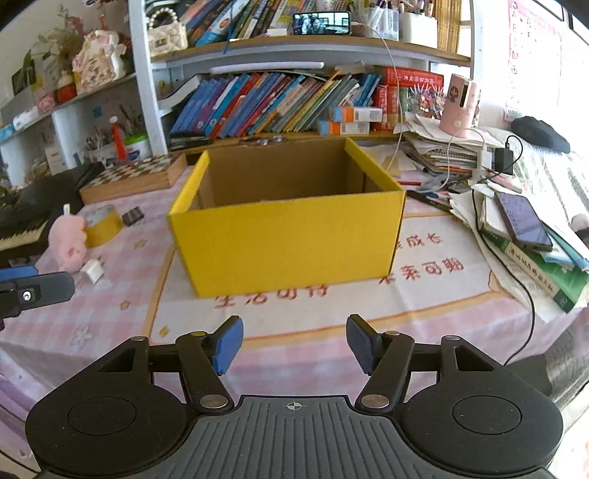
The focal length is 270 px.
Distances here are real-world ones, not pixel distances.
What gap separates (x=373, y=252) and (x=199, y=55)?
73.7 cm

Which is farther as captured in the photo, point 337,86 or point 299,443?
point 337,86

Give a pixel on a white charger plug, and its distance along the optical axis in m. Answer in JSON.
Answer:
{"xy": [93, 269], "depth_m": 0.335}

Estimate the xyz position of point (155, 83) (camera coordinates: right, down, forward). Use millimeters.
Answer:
(-415, -508, 622)

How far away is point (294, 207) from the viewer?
25.4 cm

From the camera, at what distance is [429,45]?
527 millimetres

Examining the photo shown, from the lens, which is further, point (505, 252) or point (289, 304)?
point (505, 252)

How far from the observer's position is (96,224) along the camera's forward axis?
0.403 m

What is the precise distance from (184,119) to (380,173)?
2.144 feet

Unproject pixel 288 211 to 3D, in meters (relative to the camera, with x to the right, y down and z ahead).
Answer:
(-0.007, -0.040, 0.256)

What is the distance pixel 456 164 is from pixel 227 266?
579 millimetres

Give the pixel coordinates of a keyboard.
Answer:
[18, 228]

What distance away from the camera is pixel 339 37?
525mm

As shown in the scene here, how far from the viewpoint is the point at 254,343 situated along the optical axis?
0.268 metres

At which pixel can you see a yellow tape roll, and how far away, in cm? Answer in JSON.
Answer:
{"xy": [103, 221], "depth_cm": 41.4}

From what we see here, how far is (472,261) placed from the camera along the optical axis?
344mm

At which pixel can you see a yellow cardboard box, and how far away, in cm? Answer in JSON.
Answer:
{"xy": [287, 243], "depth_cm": 28.0}

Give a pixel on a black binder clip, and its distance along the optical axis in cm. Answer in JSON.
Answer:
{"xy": [133, 217], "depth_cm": 47.2}

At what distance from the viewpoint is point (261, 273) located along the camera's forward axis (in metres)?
0.302

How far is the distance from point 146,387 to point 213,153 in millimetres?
415

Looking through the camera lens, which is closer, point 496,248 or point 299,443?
point 299,443

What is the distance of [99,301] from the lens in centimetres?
31.3

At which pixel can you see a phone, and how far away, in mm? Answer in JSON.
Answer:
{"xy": [523, 221], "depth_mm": 324}
